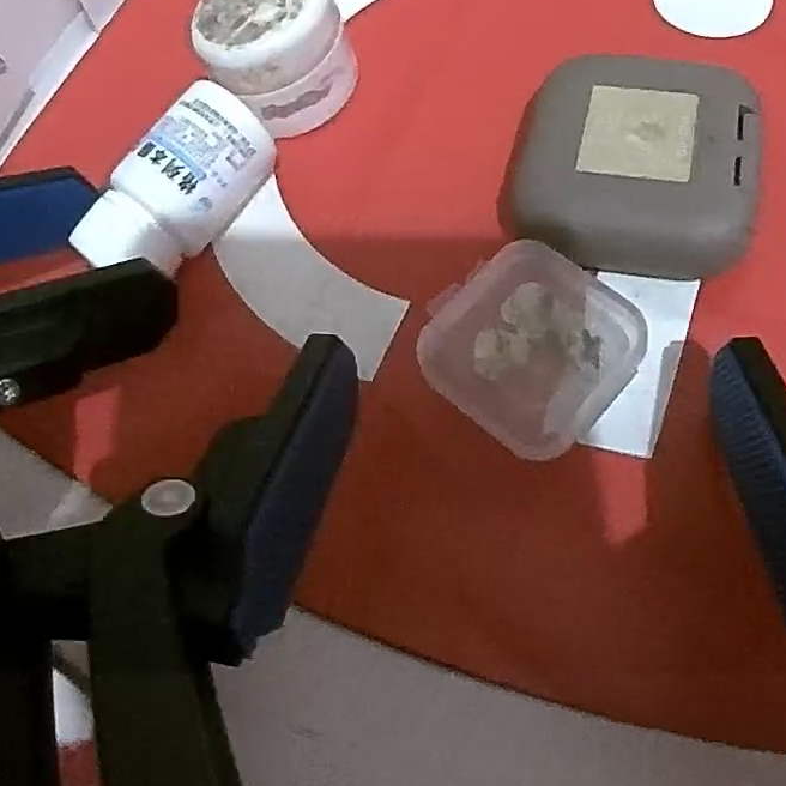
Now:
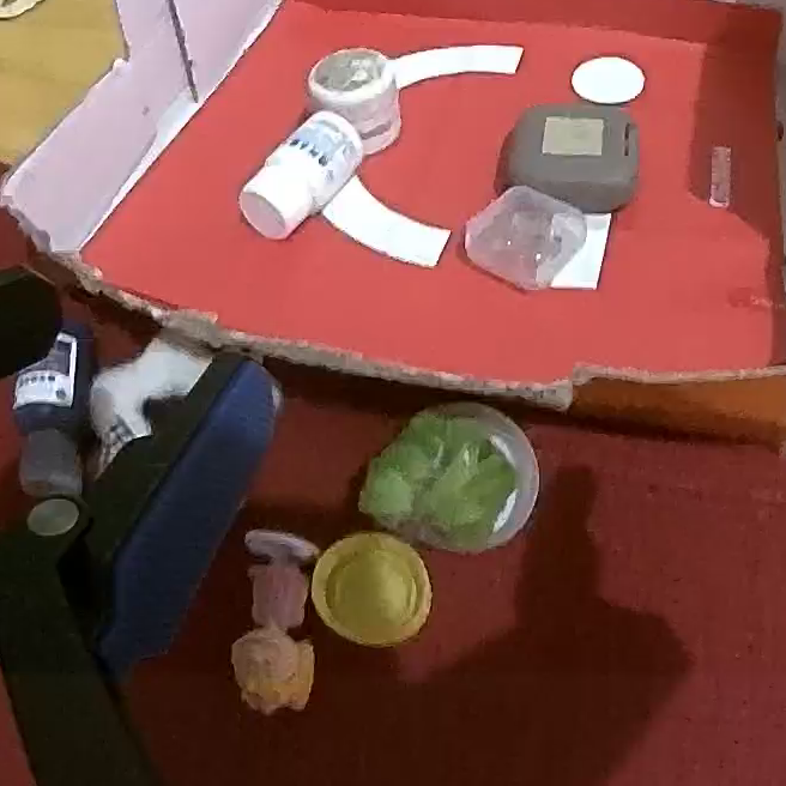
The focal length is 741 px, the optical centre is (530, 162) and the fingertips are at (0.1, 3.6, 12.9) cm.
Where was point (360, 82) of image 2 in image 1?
[263, 24]
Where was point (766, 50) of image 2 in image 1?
out of view
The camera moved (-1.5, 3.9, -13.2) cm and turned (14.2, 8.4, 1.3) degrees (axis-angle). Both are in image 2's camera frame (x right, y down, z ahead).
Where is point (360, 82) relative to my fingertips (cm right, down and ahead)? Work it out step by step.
In image 1: (263, 24)
Lens distortion: significant, but it mostly cancels in the depth
Without the rotation = (263, 24) rotated by (-14.2, -8.4, -1.3) degrees = (136, 214)
Shift in x = 136 - 360 = -224 px
Pixels from centre = 136 - 530 = -394 px
Depth = (focal length * move right - pixels from centre * move ahead) / shift = (741 * (-1.5) - (-394) * (-13.2)) / (-224) = (-1111.5 - 5200.8) / (-224) = -6312.3 / (-224) = 28.2 cm
Right of the camera = (x - centre x) * depth / focal length = (360 - 530) * 28.2 / 741 = -6.5 cm
Down from the camera = (y - centre y) * depth / focal length = (82 - 162) * 28.2 / 741 = -3.0 cm
Offset = (right, down, depth) - fingertips = (-6.5, -3.0, 28.2) - (0.1, 3.6, 12.9) = (-6.6, -6.6, 15.3) cm
Is that point where the fingertips would close? no
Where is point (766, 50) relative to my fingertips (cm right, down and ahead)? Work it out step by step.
In image 1: out of view, so can't triangulate
Depth by eye: about 33.6 cm
Right of the camera: about 11.2 cm
Down from the camera: about -5.3 cm
Offset = (right, down, depth) - fingertips = (11.2, -5.3, 33.6) - (0.1, 3.6, 12.9) = (11.1, -8.9, 20.7) cm
Is that point where the fingertips would close? no
